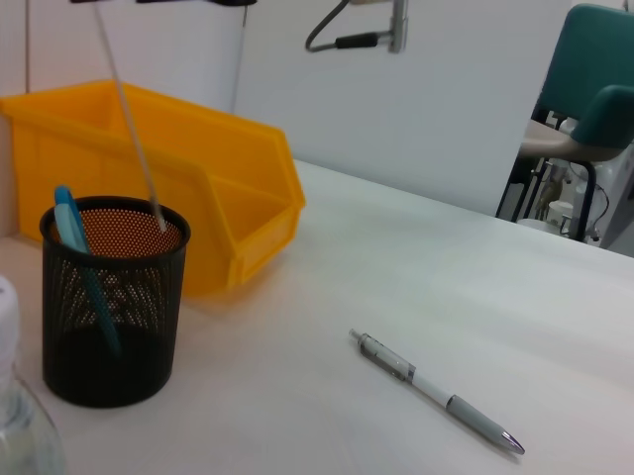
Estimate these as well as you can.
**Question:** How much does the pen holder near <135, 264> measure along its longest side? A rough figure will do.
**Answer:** About 13 centimeters

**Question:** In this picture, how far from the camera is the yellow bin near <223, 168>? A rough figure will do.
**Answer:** About 56 centimeters

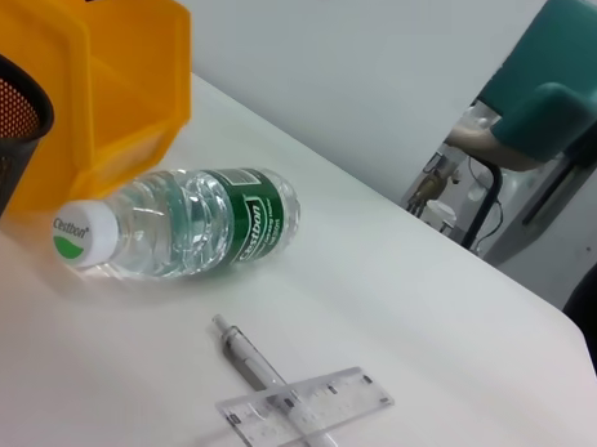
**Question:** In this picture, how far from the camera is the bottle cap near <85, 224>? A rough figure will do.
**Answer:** About 37 centimeters

